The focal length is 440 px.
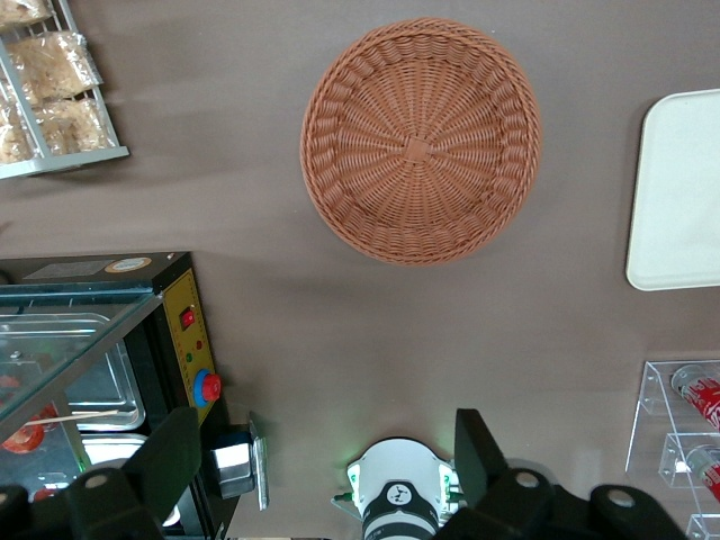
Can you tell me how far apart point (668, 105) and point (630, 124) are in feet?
0.153

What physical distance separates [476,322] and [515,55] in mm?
371

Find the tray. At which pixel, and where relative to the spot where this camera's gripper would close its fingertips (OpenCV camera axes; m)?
[682,190], offset (0.440, -0.167, 0.417)

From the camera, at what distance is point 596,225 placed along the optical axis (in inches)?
23.86

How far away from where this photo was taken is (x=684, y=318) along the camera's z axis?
649 mm

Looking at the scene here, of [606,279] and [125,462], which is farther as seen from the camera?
[606,279]

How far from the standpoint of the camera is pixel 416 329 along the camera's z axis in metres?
0.686

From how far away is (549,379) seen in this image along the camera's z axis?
0.705 m

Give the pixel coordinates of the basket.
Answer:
[419, 141]

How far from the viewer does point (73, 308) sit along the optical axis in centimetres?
55.2

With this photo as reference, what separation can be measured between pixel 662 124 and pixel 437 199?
29.6 cm

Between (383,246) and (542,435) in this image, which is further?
(542,435)

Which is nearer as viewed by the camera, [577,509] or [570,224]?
[577,509]

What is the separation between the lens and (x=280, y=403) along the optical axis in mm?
758

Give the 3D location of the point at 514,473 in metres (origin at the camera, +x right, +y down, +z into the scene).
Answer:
(0.037, 0.049, 0.107)

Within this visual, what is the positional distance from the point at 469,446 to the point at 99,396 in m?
0.683

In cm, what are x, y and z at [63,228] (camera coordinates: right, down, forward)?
(-45.7, -7.2, 66.1)

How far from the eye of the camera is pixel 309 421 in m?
0.768

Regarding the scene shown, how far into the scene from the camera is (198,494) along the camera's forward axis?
676 millimetres
